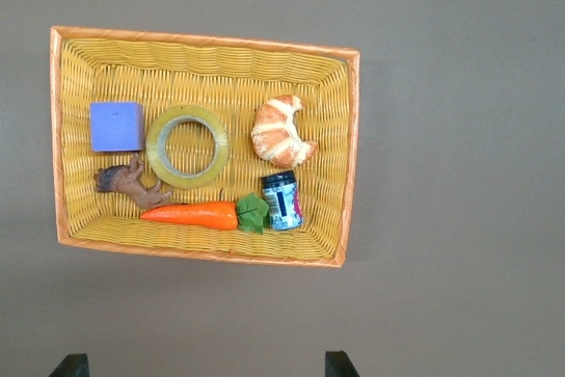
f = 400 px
> In standard image coordinates, is the x value of the tape less than half the image width?
yes
> If the tape rested centered on top of the yellow basket seen at x=160, y=71, would it hide the yellow basket seen at x=160, y=71 from a camera looking straight down?
no
> If the robot must push one through a tight opening, which is the safer choice, the yellow basket seen at x=160, y=71 or the tape?
the tape
> Starting at the middle of the photo, does the path to the tape head towards or away from the left border?
towards
